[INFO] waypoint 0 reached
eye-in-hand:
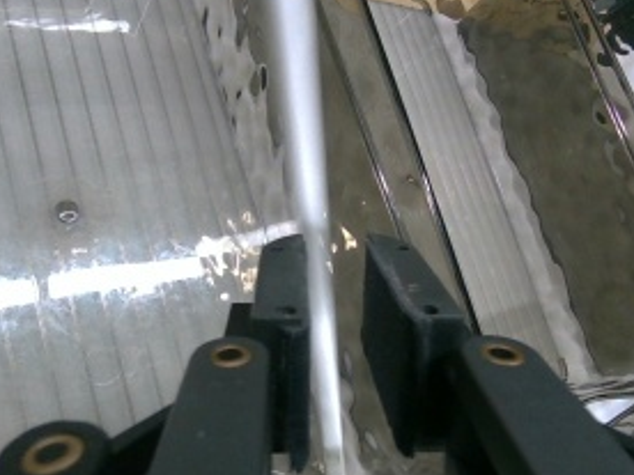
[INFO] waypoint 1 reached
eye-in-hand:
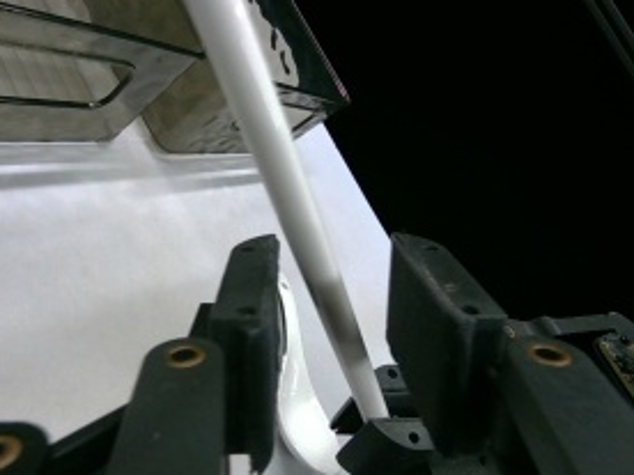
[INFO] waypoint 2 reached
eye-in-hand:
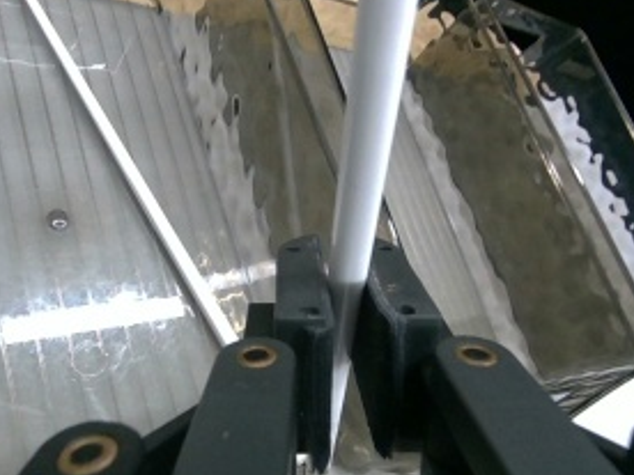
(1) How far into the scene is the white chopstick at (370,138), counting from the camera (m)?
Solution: Looks like 0.077 meters.
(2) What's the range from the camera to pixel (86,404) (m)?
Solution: Pixel (86,404) sits about 0.168 meters away.
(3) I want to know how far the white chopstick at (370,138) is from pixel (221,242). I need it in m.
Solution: Around 0.158 meters, point to point.
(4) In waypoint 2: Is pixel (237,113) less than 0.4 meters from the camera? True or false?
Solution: True.
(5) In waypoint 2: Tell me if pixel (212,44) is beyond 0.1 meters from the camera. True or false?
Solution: True.
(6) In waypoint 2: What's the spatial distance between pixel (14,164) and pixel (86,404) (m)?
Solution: Close to 0.095 meters.
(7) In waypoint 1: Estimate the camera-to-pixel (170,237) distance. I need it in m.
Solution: 0.272 meters, roughly.
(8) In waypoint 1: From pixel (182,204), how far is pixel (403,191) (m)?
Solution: approx 0.893 meters
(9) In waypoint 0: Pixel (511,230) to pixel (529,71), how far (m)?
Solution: It comes to 0.097 meters.
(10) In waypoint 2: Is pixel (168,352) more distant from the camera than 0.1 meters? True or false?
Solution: True.
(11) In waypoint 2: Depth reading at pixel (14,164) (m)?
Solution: Its depth is about 0.184 meters.
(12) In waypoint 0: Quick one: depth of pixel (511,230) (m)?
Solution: I'd say 0.304 meters.
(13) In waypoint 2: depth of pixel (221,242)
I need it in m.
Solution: 0.226 meters or so.
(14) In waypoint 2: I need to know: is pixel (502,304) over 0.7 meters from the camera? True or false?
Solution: False.
